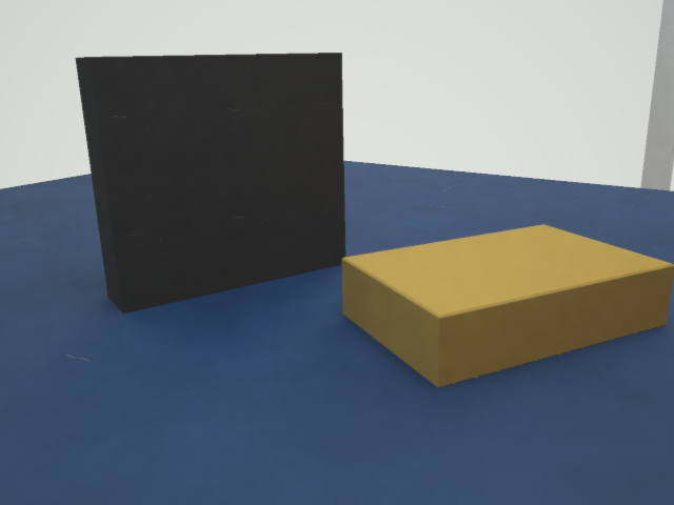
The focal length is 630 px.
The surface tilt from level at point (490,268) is 0°.
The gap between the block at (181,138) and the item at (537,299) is 6.3 cm.
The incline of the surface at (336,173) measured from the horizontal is 90°.
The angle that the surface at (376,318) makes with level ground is 90°.
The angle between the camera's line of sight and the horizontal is 17°.
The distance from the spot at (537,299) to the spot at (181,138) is 17.5 cm.
